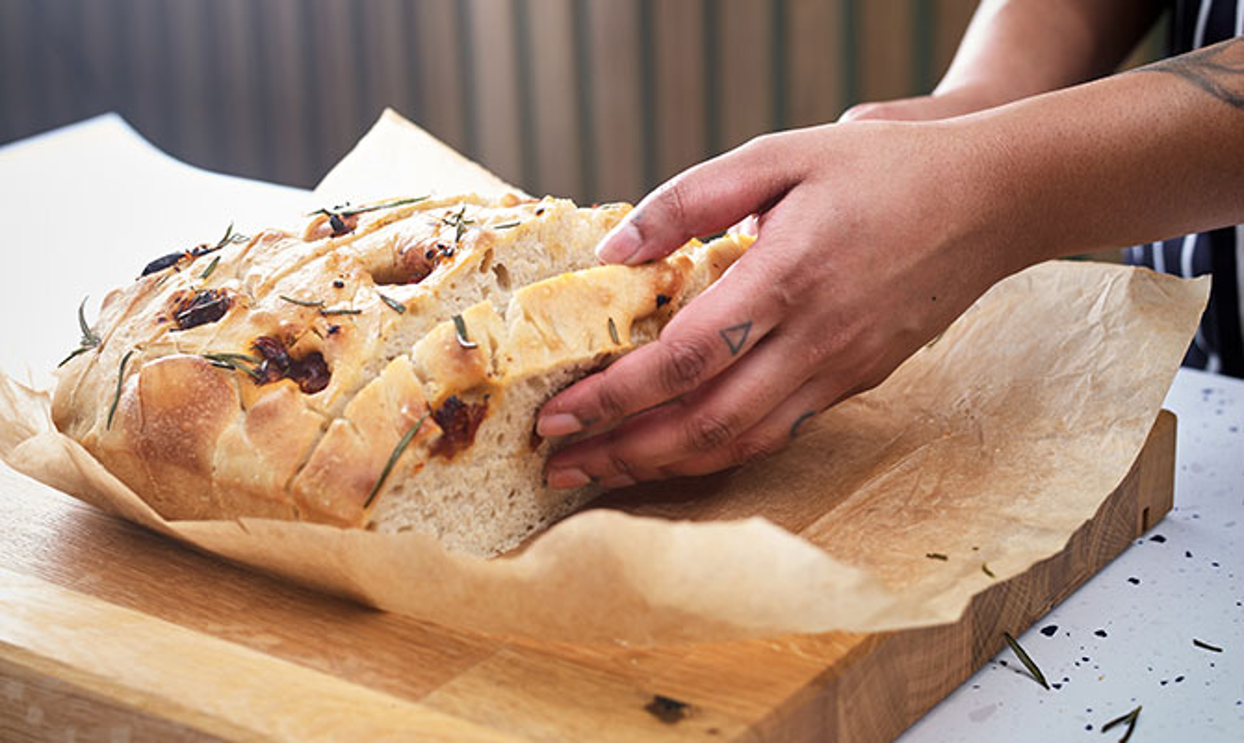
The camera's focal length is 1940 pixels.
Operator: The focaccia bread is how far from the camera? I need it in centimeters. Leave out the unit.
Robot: 62.9
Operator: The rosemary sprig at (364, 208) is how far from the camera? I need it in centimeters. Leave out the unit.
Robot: 71.2
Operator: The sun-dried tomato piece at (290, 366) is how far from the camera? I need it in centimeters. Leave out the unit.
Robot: 63.6
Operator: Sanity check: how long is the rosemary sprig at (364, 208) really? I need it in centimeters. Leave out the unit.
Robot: 4.5
